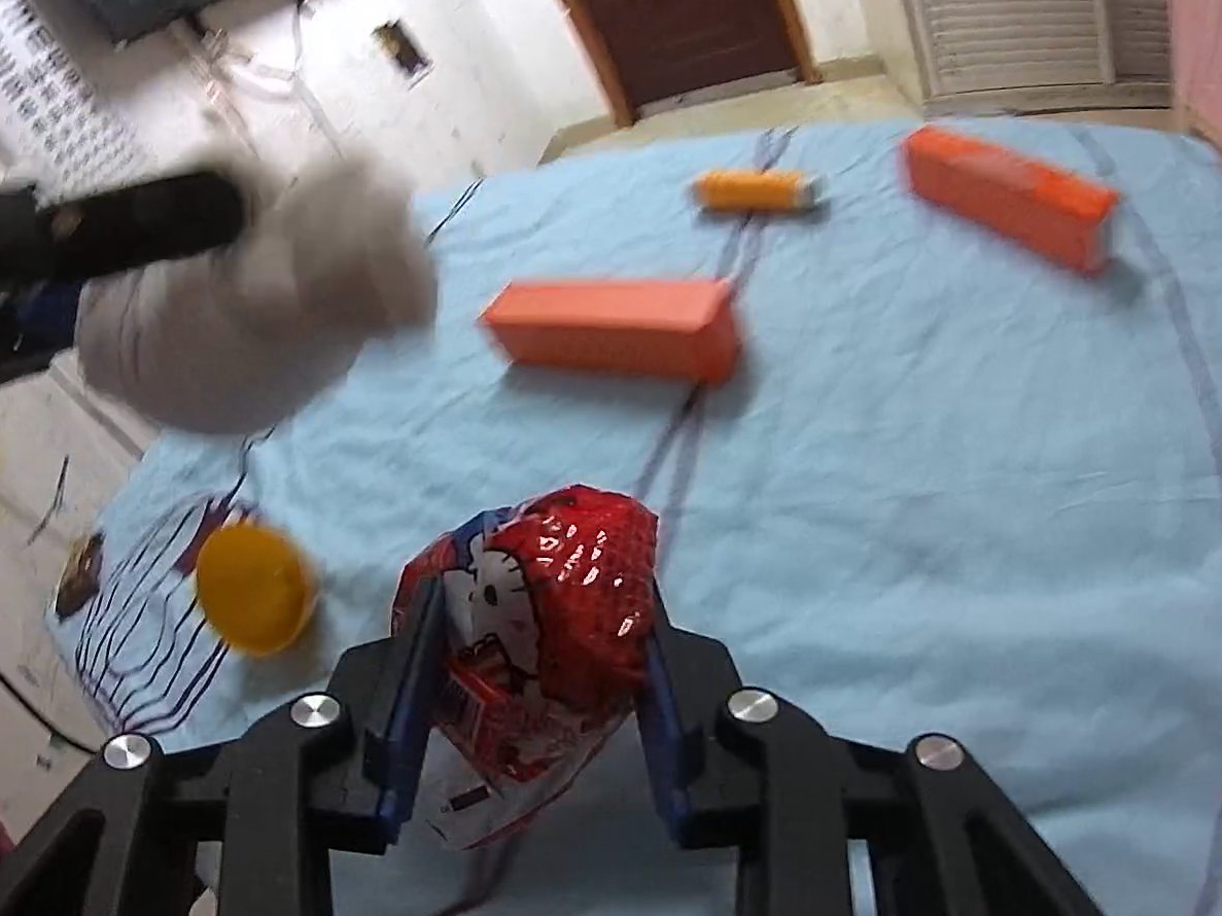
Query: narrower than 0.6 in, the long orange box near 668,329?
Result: no
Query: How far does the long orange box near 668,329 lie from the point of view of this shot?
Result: Its depth is about 7.5 in.
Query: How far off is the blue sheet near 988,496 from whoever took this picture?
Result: 5.0 in or so.
